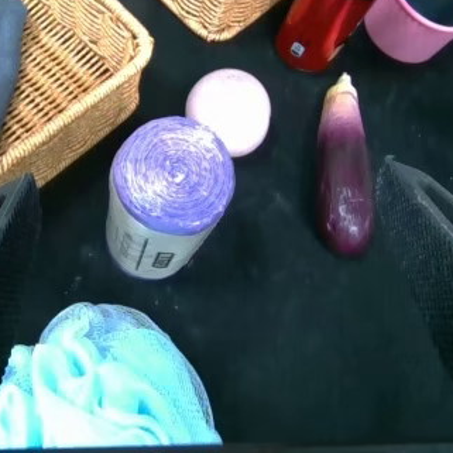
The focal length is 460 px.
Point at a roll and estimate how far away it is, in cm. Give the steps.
Pixel: (171, 170)
Opposite edges: (114, 161), (209, 230)
Span in pixels = sqrt((209 - 114)^2 + (230 - 161)^2) = 117 px
Actual span ≈ 5.9 cm
Depth = focal length * actual span / span in pixels = 460 * 5.9 / 117 = 23.2 cm
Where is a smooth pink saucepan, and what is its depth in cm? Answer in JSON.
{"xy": [409, 37], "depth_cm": 41.3}
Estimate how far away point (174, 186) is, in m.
0.226
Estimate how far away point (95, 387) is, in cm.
20.8
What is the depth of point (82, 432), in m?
0.195
